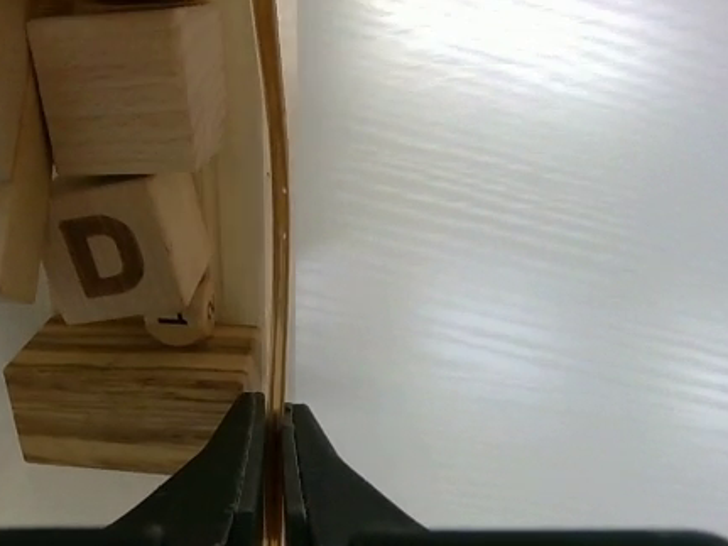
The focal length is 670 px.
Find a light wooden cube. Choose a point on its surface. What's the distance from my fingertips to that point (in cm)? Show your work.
Where the fingertips would meet: pixel (268, 412), depth ≈ 14.9 cm
Light wooden cube: pixel (130, 80), depth ≈ 11.4 cm
Ahead = object depth − fingertip depth = 11.4 − 14.9 = -3.5 cm
Right of the fingertips ≈ -2.3 cm
Down from the fingertips ≈ -6.2 cm
Total distance = √(ahead² + right² + down²) = √((-3.5)² + (-2.3)² + (-6.2)²) = 7.5 cm
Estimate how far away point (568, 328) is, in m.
0.20
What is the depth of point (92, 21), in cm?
10.9
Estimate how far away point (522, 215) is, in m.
0.18
